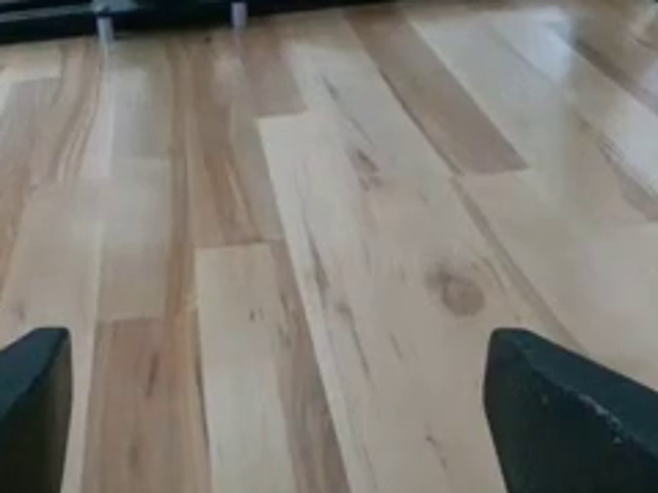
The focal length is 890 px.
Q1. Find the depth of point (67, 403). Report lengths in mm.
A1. About 101 millimetres

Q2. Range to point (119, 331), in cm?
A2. About 36.7 centimetres

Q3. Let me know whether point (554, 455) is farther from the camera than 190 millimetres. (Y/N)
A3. N

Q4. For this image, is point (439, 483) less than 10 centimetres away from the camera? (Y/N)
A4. N

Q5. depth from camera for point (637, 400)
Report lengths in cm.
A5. About 9.0 centimetres

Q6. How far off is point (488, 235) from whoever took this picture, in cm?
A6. About 42.4 centimetres

